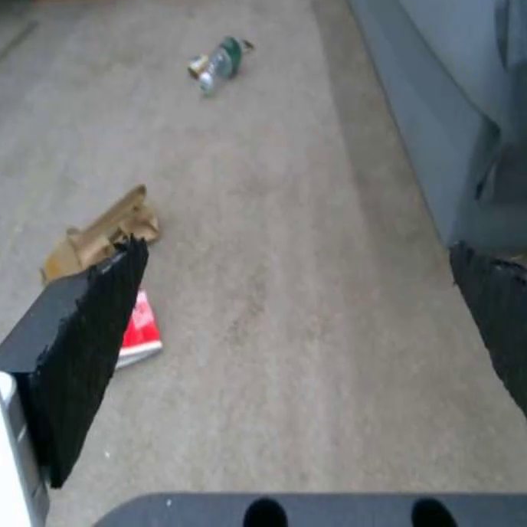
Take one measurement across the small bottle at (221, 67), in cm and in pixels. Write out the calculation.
Actual span ≈ 7.4 cm
Endpoints: (208, 60), (234, 75)
Apparent span = √((234 − 208)² + (75 − 60)²) = 30 px
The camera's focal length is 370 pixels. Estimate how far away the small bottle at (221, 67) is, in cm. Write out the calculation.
Distance from the camera = focal length × actual span ÷ apparent span = 370 × 7.4 ÷ 30 = 91.3 cm
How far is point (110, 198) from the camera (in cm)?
69.0
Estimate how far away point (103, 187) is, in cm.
71.0
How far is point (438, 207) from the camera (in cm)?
58.8
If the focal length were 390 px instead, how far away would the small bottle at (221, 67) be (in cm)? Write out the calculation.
Distance from the camera = focal length × actual span ÷ apparent span = 390 × 7.4 ÷ 30 = 96.2 cm
